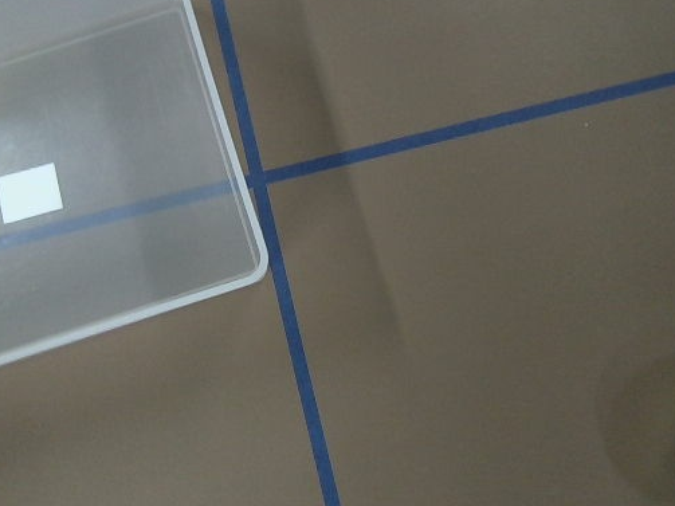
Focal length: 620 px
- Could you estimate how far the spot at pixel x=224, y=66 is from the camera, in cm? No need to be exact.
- 46 centimetres
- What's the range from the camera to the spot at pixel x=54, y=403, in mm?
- 432 millimetres
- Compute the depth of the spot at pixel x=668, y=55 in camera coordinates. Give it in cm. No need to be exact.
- 46 centimetres
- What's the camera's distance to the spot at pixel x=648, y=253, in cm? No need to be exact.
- 45 centimetres
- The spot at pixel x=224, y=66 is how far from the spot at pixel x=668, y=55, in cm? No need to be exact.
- 33 centimetres
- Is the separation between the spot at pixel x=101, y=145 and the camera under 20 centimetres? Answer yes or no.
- no
